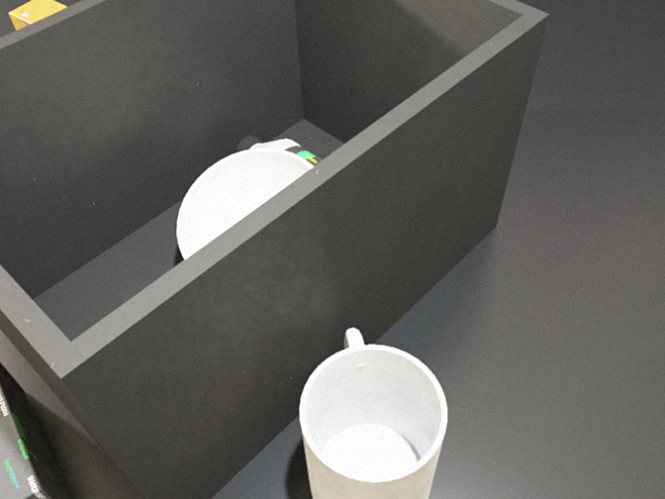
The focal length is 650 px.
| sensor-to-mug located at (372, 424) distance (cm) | 49 |
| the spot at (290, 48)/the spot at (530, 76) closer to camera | spot at (530, 76) |
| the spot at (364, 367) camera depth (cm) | 42 |
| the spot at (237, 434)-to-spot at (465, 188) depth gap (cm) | 7 |
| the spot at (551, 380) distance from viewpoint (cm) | 51 |
